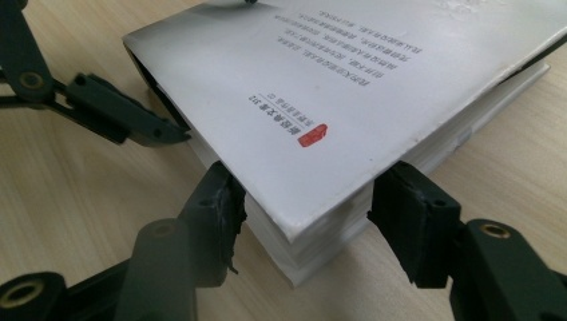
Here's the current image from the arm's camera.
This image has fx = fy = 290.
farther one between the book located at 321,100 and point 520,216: point 520,216
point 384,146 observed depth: 2.9 in
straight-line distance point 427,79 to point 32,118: 8.3 in
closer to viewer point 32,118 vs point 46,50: point 32,118
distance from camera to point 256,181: 2.8 in
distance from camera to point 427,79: 3.3 in
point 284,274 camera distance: 5.0 in
